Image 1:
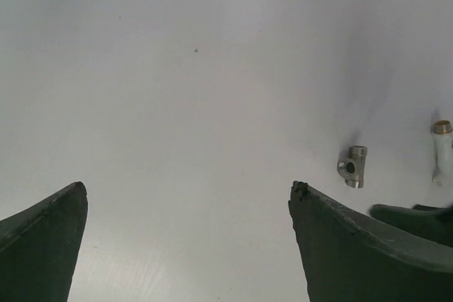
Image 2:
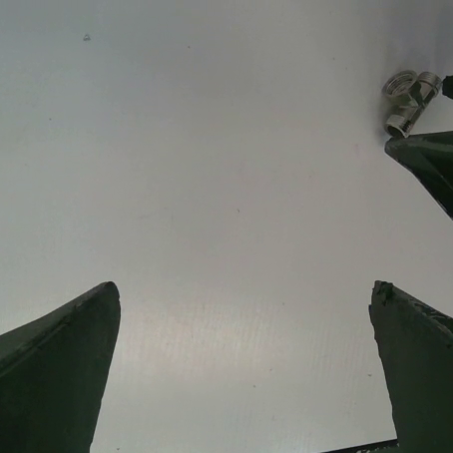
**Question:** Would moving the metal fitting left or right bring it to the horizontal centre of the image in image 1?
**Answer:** left

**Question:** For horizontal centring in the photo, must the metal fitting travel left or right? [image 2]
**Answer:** left

